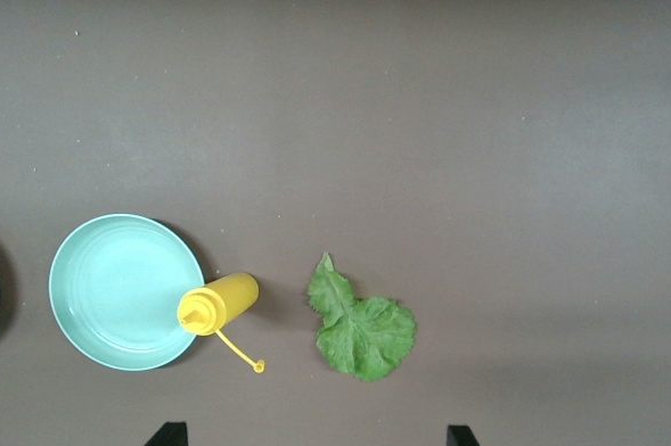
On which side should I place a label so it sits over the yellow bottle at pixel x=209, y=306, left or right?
left
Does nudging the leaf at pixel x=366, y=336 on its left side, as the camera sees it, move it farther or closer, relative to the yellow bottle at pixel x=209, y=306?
farther
